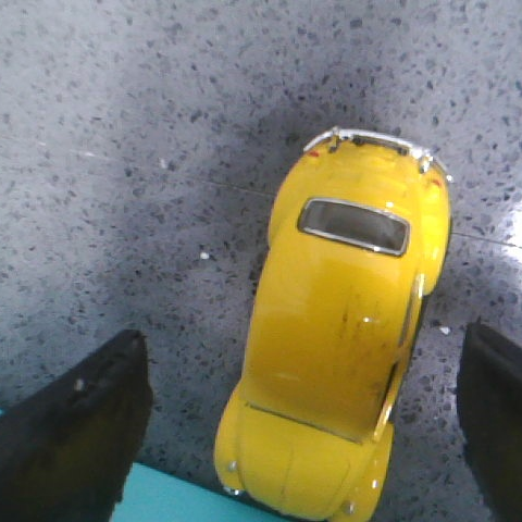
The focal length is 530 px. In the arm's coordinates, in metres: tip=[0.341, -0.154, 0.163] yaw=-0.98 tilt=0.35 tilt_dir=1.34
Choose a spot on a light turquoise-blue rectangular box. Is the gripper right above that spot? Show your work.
Light turquoise-blue rectangular box: at (169, 504)
Where the gripper would land: (301, 384)
Offset right in the picture ≈ -0.041 m
Offset up in the picture ≈ -0.049 m
Picture right, in the arm's axes = (cos(yaw), sin(yaw)) = (cos(-0.98), sin(-0.98)) = (0.557, -0.830)
Picture up, in the arm's axes = (-sin(yaw), cos(yaw)) = (0.830, 0.557)
Move = offset right × picture right + offset up × picture up = -0.041 × (0.557, -0.830) + (-0.049) × (0.830, 0.557) = (-0.064, 0.007) m
New position = tip + move = (0.341, -0.154) + (-0.064, 0.007) = (0.277, -0.147) m
Distance to move = √((-0.064)² + 0.007²) = 0.064 m
Lined up (within 0.02 m)? 0.064 ≥ 0.02, so no
